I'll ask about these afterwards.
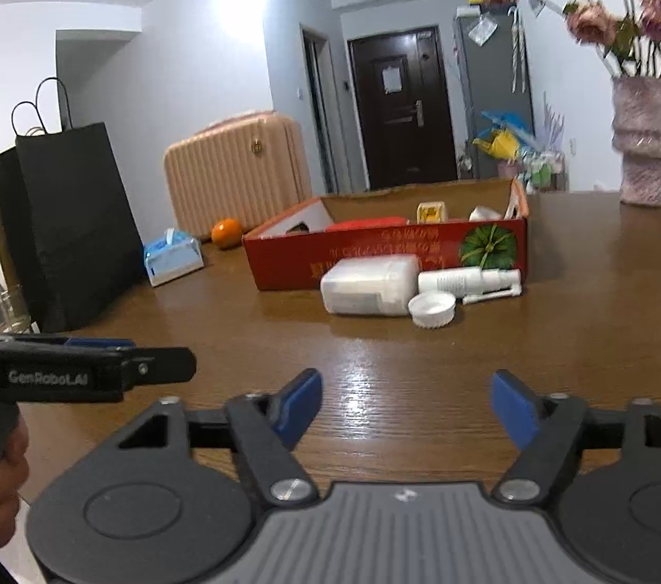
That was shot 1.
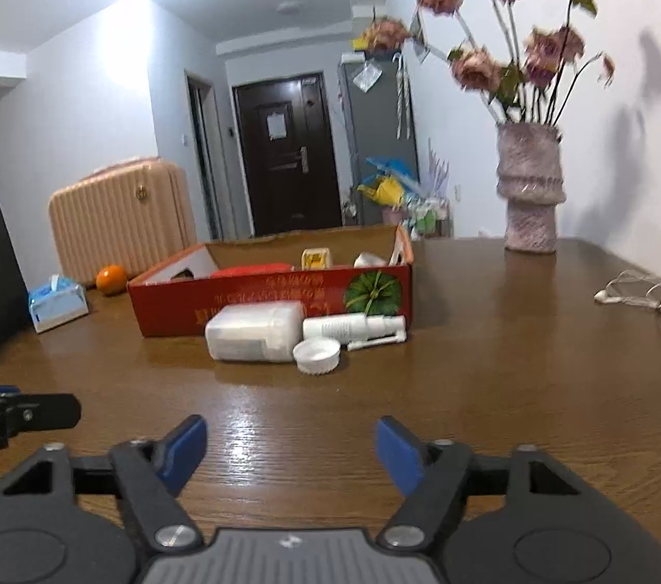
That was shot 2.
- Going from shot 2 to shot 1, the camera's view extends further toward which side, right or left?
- Left.
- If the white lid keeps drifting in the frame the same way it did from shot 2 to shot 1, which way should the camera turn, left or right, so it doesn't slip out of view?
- Right.
